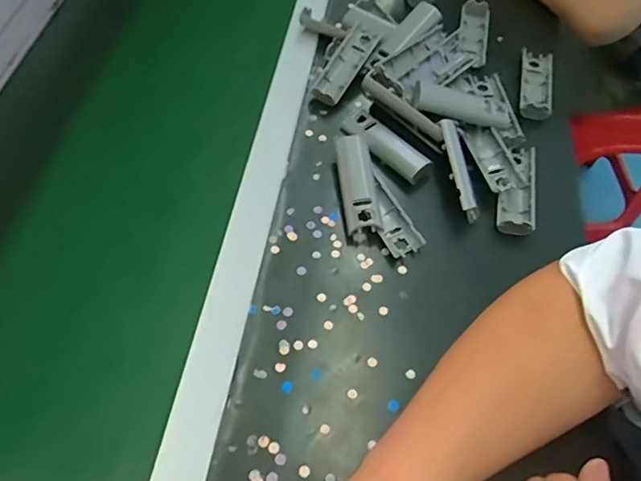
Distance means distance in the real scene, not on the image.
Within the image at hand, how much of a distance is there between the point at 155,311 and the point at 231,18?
350 millimetres

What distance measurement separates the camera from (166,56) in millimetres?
624

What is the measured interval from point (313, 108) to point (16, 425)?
40.8 cm

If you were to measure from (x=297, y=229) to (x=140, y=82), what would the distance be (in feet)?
1.107

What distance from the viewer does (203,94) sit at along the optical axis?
2.031 ft

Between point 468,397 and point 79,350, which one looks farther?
point 79,350

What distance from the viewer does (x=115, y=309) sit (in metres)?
0.423

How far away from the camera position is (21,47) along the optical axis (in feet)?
1.970

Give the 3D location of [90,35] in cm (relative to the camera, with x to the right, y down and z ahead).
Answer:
(-29.8, -26.5, 64.2)

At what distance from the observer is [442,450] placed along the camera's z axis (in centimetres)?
33.1

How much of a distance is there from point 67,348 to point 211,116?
0.333 m

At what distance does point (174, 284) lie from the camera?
1.383 feet

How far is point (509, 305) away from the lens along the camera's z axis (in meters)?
0.351

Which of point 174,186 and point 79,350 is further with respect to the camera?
point 174,186

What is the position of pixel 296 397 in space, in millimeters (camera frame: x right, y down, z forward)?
(-19, 124, 389)

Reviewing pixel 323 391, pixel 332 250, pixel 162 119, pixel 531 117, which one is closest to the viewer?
pixel 323 391

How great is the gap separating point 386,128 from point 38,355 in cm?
38.8

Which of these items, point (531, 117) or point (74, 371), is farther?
point (531, 117)

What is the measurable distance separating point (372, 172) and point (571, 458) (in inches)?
15.12

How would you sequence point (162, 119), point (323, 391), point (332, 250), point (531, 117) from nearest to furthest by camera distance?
point (323, 391), point (332, 250), point (531, 117), point (162, 119)

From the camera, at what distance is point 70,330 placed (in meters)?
0.416

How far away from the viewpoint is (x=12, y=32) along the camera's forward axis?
0.606 meters

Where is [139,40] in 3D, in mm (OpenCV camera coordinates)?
(-231, -255, 631)
